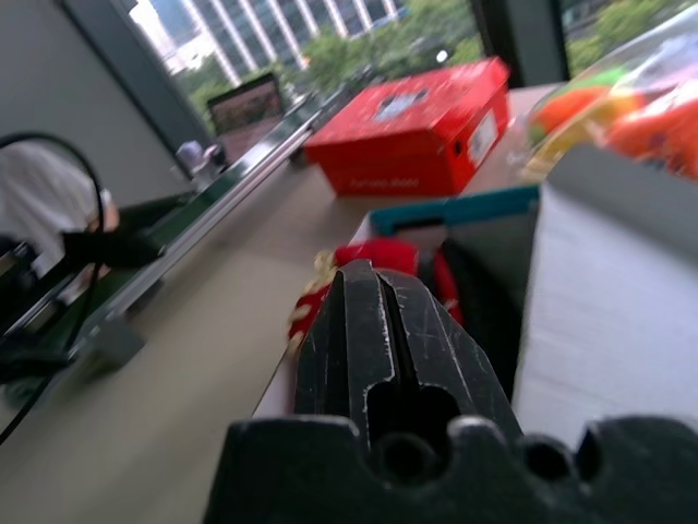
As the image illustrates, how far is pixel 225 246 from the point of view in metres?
0.665

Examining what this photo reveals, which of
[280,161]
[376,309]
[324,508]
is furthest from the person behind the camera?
[280,161]

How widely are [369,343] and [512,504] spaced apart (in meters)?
0.029

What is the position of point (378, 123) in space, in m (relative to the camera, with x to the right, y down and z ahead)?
(0.043, -0.171, 0.533)

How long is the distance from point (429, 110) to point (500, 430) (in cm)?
47.3

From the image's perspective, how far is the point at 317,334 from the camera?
3.00 inches

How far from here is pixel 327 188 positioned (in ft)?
2.143

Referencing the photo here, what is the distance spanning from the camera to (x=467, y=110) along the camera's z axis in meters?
0.483

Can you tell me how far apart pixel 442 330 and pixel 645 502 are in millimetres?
34

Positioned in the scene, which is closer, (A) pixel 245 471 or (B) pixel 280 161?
(A) pixel 245 471

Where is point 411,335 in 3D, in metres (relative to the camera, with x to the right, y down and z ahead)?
(0.011, 0.012, 0.071)

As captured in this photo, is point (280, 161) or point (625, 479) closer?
point (625, 479)

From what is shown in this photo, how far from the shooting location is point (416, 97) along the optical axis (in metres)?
0.543

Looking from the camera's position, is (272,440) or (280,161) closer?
(272,440)

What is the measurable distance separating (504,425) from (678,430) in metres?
0.023

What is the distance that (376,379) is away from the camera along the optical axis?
2.49 inches

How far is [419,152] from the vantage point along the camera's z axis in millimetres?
485

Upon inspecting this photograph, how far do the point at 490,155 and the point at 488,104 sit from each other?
6.2cm

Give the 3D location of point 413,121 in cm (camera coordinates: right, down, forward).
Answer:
(7.9, -15.8, 48.7)

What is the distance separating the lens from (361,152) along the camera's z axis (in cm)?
54.3

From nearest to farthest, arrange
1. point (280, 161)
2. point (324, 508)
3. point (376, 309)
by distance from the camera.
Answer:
1. point (324, 508)
2. point (376, 309)
3. point (280, 161)

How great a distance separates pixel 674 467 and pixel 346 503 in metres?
0.042

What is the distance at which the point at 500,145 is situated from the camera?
21.23 inches
